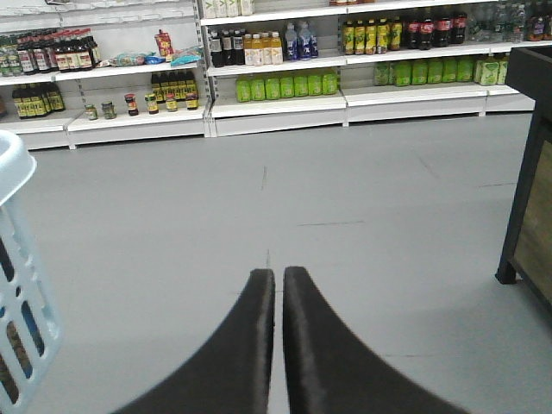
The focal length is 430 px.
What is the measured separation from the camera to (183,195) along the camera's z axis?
2201 millimetres

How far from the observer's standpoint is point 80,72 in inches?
109.01

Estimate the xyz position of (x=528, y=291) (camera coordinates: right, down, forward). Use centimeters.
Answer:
(82.8, 31.9, 140.4)

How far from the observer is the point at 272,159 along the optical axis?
2.497m

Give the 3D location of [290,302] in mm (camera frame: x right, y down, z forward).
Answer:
(4, 25, 99)

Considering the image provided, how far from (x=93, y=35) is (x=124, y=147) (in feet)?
2.690

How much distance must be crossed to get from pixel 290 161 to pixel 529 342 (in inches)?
59.78

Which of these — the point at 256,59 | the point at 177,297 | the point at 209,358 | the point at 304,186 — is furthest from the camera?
the point at 256,59

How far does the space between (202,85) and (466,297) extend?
7.615 feet

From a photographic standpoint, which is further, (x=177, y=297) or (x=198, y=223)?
(x=198, y=223)

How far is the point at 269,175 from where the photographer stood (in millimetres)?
2320

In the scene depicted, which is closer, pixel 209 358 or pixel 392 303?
pixel 209 358

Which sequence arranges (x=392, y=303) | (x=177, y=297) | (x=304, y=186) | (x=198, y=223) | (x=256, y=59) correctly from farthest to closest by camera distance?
(x=256, y=59) > (x=304, y=186) > (x=198, y=223) > (x=177, y=297) > (x=392, y=303)

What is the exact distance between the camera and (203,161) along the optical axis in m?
2.568

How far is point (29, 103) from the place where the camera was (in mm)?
2991

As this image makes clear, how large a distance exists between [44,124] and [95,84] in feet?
1.440

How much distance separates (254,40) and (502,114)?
66.88 inches

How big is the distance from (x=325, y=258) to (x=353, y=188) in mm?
579

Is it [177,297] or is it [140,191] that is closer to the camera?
[177,297]

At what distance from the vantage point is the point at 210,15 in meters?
2.629

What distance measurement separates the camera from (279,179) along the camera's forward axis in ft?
7.444

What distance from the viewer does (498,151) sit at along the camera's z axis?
2352 mm

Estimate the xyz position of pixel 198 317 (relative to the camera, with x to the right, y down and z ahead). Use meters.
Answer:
(-0.249, 0.411, 1.425)
